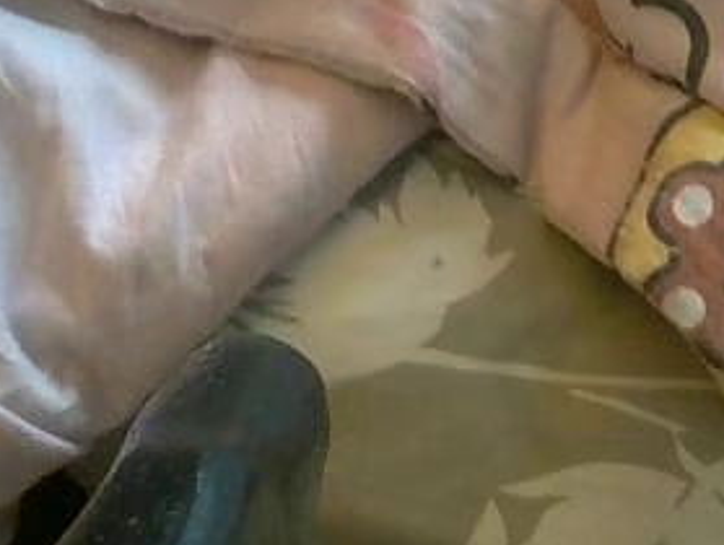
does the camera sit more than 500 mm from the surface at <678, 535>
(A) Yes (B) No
B
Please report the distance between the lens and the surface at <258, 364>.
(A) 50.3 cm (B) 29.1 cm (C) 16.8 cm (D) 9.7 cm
D
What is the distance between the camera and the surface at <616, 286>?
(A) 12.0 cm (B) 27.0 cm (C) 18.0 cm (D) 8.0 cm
B
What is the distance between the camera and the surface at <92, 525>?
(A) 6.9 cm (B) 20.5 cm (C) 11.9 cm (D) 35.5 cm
A
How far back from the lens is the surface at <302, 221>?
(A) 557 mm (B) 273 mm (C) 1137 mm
B
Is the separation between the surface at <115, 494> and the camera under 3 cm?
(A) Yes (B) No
B
